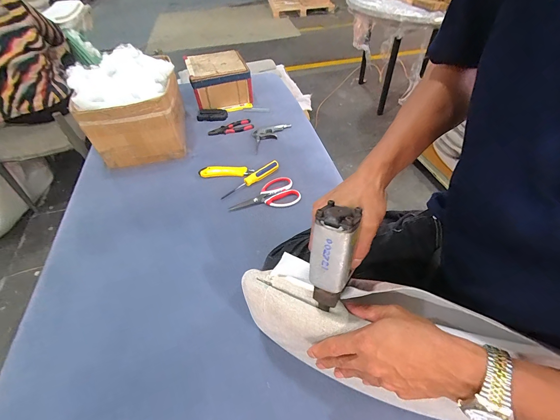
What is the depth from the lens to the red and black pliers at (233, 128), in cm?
96.0
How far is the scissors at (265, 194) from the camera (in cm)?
72.8
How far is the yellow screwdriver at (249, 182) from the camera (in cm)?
76.8
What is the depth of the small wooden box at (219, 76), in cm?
106.4
